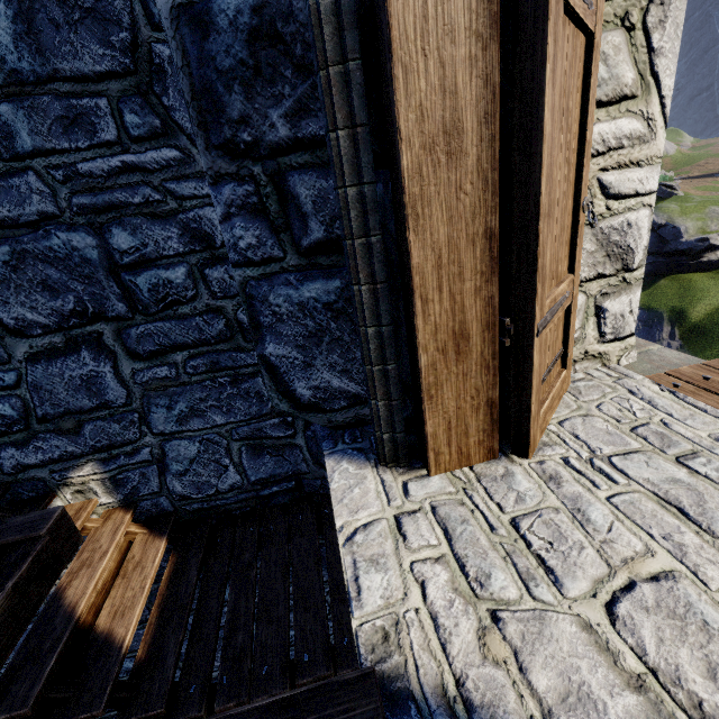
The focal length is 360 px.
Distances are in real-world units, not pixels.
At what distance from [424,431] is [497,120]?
1.23m

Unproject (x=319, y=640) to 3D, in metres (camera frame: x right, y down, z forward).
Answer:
(-0.31, 2.19, 2.79)

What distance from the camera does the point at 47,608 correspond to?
9.48 ft

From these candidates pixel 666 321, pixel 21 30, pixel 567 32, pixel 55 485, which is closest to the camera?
pixel 567 32

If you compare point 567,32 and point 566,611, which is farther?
point 567,32

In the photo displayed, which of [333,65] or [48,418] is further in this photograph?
[48,418]

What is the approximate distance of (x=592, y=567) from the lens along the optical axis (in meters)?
1.22

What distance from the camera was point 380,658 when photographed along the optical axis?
108 cm

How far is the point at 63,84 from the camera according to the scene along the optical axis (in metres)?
2.59

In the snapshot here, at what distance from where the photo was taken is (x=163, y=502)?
13.1 ft

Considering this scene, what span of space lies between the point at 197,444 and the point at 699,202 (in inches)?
2216

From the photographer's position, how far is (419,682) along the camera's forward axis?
3.31ft

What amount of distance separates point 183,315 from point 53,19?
2149 millimetres

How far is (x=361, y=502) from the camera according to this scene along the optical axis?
5.42 feet

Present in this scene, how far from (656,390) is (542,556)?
1.41 metres

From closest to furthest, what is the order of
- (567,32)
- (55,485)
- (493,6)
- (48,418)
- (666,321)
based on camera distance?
(493,6)
(567,32)
(48,418)
(55,485)
(666,321)

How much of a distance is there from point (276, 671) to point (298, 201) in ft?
10.5

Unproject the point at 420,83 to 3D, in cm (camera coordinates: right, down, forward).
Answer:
(19, -87, 114)

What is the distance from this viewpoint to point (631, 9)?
1654mm

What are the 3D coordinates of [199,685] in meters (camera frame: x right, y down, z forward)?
(-1.17, 2.39, 2.64)

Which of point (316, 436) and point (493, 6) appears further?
point (316, 436)

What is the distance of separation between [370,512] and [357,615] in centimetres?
43

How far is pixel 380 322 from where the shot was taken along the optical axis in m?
1.52
